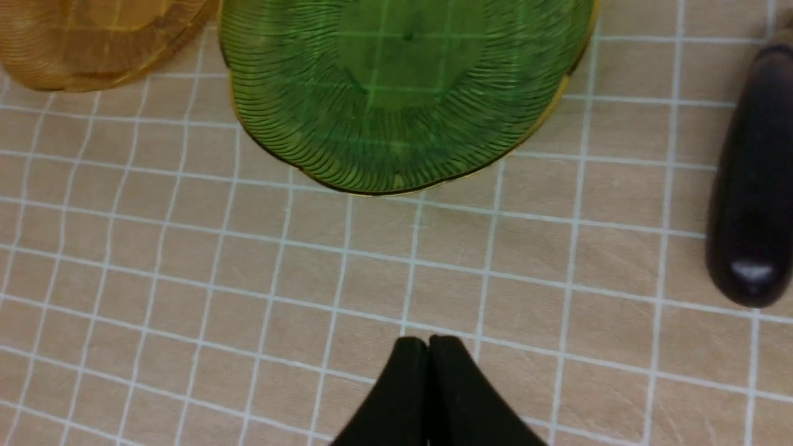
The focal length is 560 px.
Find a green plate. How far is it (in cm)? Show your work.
Location: (396, 105)
Endpoints: (230, 98), (560, 98)
Apparent span = 560 - 230 = 330 px
Actual span: about 21.2 cm
Depth = focal length * actual span / apparent span = 560 * 21.2 / 330 = 36.0 cm
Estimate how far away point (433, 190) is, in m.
0.361
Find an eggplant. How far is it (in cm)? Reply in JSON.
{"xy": [753, 186], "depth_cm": 27.5}
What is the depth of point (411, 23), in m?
0.389
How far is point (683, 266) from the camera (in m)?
0.313
